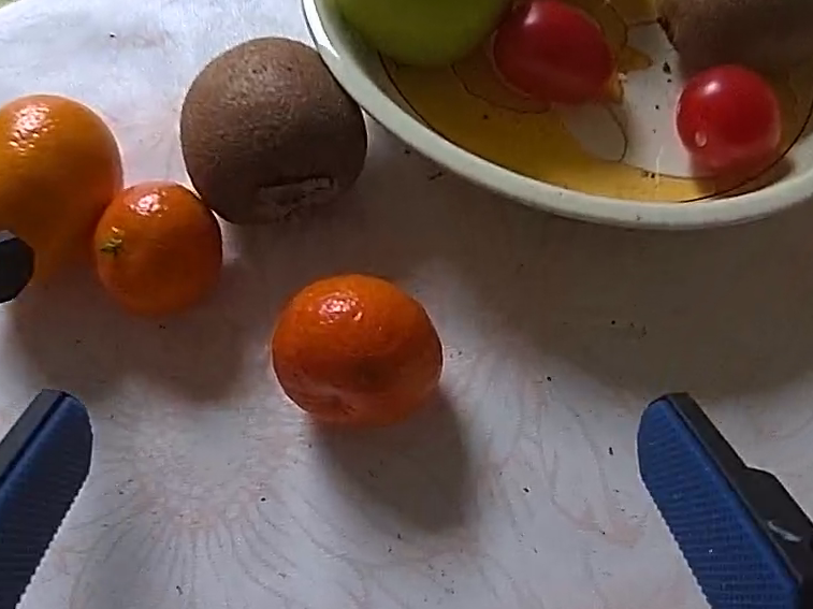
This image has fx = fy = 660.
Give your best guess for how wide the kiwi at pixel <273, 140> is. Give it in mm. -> ~48 millimeters
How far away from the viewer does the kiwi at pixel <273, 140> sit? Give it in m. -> ~0.166 meters
